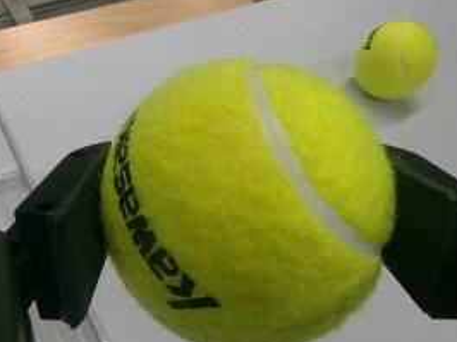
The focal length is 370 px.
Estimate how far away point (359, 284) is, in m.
0.078
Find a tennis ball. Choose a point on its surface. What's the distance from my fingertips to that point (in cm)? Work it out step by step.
Where the fingertips would meet: at (231, 185), depth ≈ 10.8 cm
Tennis ball: at (396, 61), depth ≈ 31.1 cm
Ahead = object depth − fingertip depth = 31.1 − 10.8 = 20.3 cm
Right of the fingertips ≈ 14.7 cm
Down from the fingertips ≈ -11.3 cm
Total distance = √(ahead² + right² + down²) = √(20.3² + 14.7² + (-11.3)²) = 27.5 cm
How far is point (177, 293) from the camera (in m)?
0.078
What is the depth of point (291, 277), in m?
0.071
